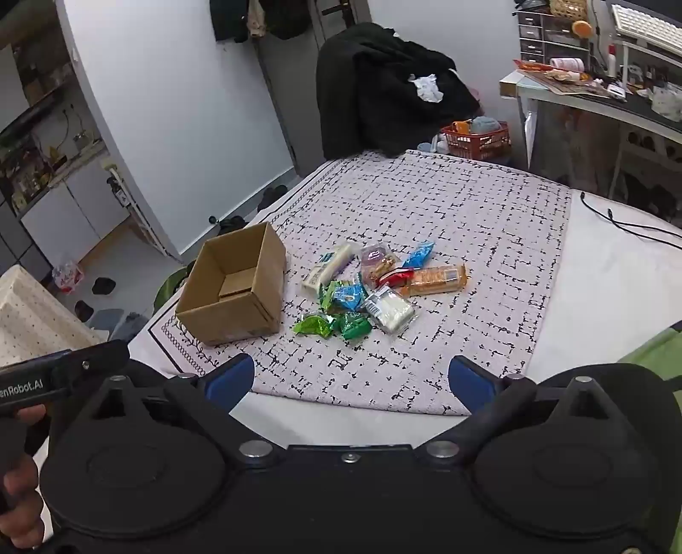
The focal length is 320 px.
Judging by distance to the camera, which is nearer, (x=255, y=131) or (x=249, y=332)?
(x=249, y=332)

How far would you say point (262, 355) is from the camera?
0.46m

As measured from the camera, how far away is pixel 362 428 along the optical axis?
1.135ft

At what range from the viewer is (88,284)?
166.7 cm

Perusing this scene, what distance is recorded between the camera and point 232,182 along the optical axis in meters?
1.57

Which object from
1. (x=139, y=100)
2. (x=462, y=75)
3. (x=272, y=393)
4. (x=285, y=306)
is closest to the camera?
(x=272, y=393)

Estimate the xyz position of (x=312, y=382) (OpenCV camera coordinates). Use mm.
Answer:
(-50, 135, 403)

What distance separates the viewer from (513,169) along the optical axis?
0.64m

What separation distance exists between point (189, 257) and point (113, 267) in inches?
31.52

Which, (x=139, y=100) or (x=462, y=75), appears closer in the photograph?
(x=462, y=75)

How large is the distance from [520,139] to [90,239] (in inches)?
107.22

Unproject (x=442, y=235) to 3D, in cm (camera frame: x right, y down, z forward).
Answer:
(16.4, -7.9, 54.5)

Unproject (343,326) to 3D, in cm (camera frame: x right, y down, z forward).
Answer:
(-0.8, 6.2, 42.7)

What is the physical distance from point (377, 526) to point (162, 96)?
5.303ft

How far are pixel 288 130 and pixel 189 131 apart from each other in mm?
599

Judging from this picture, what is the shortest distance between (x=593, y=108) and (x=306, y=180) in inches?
28.68

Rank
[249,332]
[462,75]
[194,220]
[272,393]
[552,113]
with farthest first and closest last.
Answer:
[194,220], [462,75], [552,113], [249,332], [272,393]

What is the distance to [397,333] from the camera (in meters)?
0.43

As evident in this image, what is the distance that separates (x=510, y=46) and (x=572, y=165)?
43.6 centimetres

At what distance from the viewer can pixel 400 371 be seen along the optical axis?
0.39 meters

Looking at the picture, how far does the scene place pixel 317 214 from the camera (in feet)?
2.28

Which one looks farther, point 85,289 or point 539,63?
point 85,289

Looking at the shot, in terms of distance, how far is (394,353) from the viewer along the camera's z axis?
1.332 feet
